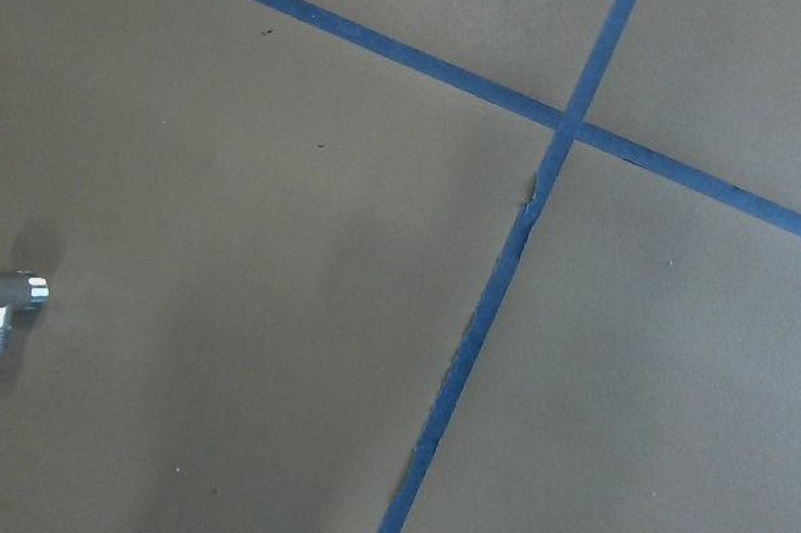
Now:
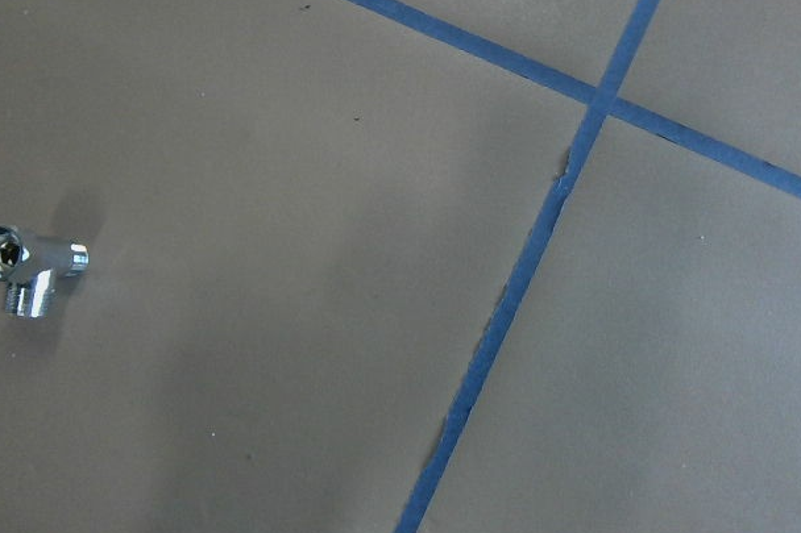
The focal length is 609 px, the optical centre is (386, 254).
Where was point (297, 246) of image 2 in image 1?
[261, 276]
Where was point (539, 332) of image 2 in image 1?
[507, 361]
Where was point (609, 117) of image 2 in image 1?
[576, 142]
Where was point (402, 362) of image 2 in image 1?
[369, 393]
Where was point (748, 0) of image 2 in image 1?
[716, 22]
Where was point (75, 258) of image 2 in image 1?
[34, 292]
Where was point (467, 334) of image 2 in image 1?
[434, 364]
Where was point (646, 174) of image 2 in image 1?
[613, 199]
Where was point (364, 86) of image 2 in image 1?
[328, 112]
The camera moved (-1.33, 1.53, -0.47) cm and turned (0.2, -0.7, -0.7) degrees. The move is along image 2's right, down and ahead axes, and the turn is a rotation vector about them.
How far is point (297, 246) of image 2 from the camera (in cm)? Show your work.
In image 1: (261, 276)
Lens distortion: small
With the camera's turn undone = (261, 276) rotated by (-0.2, 0.7, 0.7) degrees = (268, 277)
Disparity in y = 277 − 246 = 31 px
Pixels from centre = 277 − 254 = 23 px
Depth = (focal length × move down − pixels from centre × move ahead) ÷ disparity = (609 × 1.53 − 23 × (-0.47)) ÷ 31 = (931.77 − (-10.81)) ÷ 31 = 942.58 ÷ 31 = 30.4 cm
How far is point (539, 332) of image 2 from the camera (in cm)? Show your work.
In image 1: (507, 361)
Lens distortion: small
With the camera's turn undone = (507, 361) rotated by (-0.2, 0.7, 0.7) degrees = (513, 365)
Disparity in y = 365 − 332 = 33 px
Pixels from centre = 365 − 254 = 111 px
Depth = (focal length × move down − pixels from centre × move ahead) ÷ disparity = (609 × 1.53 − 111 × (-0.47)) ÷ 33 = (931.77 − (-52.17)) ÷ 33 = 983.94 ÷ 33 = 29.8 cm
